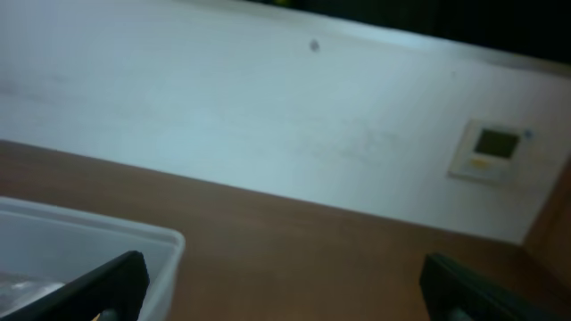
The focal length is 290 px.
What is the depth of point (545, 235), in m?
0.62
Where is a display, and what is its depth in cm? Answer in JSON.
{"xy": [490, 149], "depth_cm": 59.9}
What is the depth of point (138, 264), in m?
0.09
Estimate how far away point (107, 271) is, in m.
0.08
